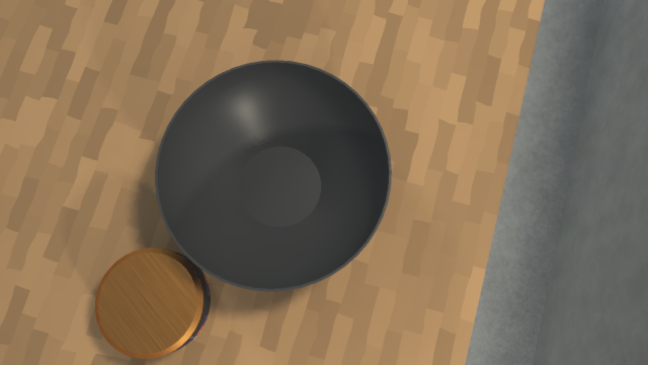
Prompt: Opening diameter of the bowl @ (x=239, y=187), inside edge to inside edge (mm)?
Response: 176mm

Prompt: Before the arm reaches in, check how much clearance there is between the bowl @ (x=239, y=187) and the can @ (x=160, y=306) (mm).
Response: 20mm

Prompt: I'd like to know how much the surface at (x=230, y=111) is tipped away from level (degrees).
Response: 48 degrees

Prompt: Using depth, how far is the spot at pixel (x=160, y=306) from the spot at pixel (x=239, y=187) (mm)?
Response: 118mm

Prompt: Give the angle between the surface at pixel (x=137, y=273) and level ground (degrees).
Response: 0 degrees

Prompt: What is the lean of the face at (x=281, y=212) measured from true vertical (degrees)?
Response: 90 degrees

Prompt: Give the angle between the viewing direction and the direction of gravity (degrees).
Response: 12 degrees

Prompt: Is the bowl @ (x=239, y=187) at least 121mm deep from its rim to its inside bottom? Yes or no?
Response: No

